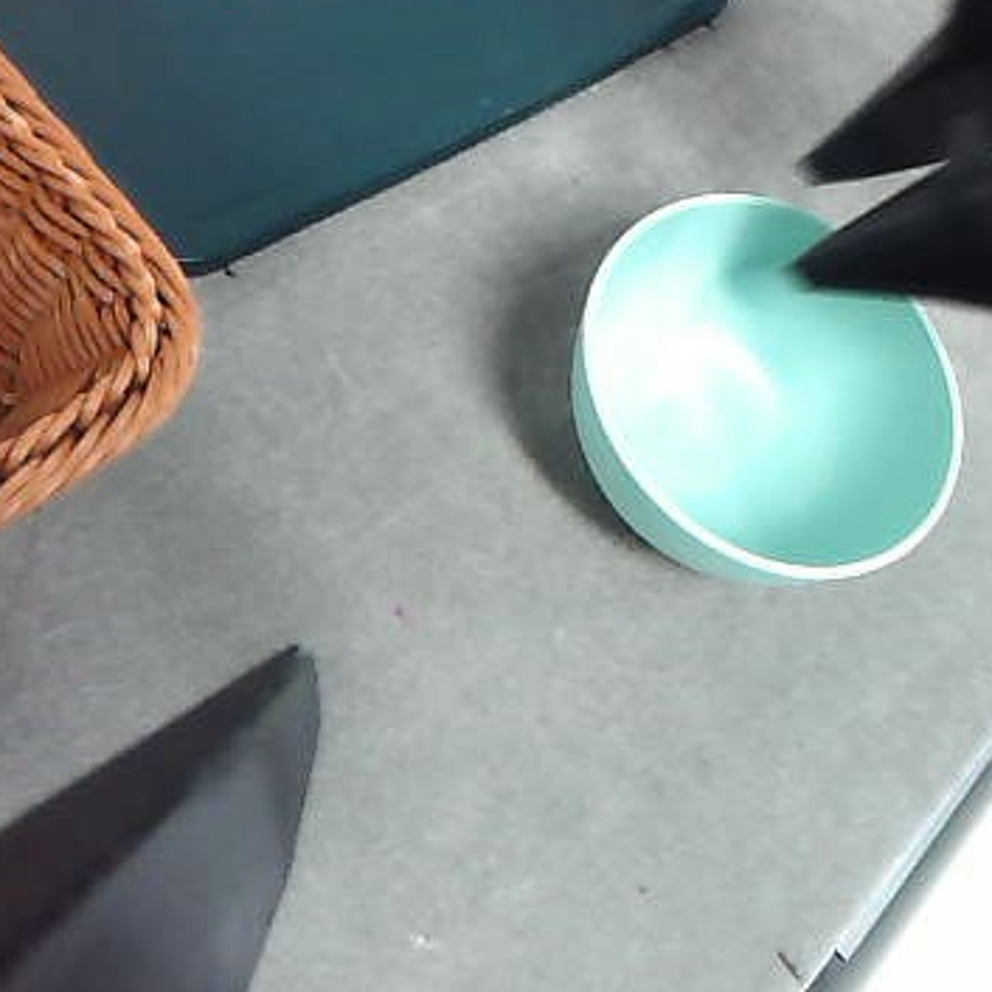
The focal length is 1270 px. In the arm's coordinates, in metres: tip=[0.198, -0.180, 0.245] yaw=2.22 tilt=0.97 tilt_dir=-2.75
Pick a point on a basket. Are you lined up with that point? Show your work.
Basket: at (29, 304)
Spot straight below the gripper: (355, 979)
Error right in the picture ≈ -0.103 m
Error up in the picture ≈ 0.139 m
Picture right, in the arm's axes = (cos(yaw), sin(yaw)) = (cos(2.22), sin(2.22)) = (-0.605, 0.797)
Picture up, in the arm's axes = (-sin(yaw), cos(yaw)) = (-0.797, -0.605)
Move = error right × picture right + error up × picture up = -0.103 × (-0.605, 0.797) + 0.139 × (-0.797, -0.605) = (-0.048, -0.166) m
Target = tip + move = (0.198, -0.180) + (-0.048, -0.166) = (0.150, -0.346) m
Length of the move = √((-0.048)² + (-0.166)²) = 0.173 m
Lined up (within 0.02 m)? 0.173 ≥ 0.02, so no
